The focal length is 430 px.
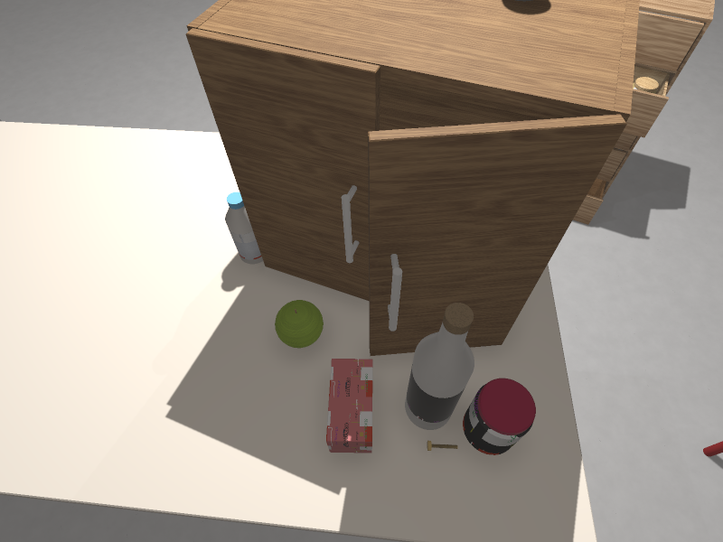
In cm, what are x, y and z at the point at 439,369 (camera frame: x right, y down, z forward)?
(9.3, 11.8, 51.7)

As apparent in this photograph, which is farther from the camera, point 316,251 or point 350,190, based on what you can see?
point 316,251

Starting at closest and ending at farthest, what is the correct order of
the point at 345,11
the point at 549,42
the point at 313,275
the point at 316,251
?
the point at 549,42
the point at 345,11
the point at 316,251
the point at 313,275

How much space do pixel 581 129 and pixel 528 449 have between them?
48.8 cm

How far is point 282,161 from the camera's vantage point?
601mm

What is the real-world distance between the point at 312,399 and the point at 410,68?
51.5 centimetres

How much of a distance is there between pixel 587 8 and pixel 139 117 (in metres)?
2.586

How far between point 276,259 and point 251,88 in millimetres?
365

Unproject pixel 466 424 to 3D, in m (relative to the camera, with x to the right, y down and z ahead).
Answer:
(0.158, 0.229, 0.651)

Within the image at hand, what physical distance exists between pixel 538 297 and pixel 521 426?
1.041ft

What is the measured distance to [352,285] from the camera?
2.607 feet

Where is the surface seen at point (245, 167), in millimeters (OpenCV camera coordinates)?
(-172, -153, 643)

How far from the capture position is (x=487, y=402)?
58.7 cm

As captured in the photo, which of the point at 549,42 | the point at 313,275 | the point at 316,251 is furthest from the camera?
the point at 313,275

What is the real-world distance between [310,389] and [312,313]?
0.126 m

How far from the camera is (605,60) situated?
0.447 meters

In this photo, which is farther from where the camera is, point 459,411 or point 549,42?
point 459,411

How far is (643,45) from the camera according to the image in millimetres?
1464

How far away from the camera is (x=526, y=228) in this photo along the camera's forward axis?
1.639 feet

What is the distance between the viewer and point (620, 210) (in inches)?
79.96

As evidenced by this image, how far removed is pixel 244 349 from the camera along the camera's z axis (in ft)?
2.519

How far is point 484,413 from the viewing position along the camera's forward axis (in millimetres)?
579
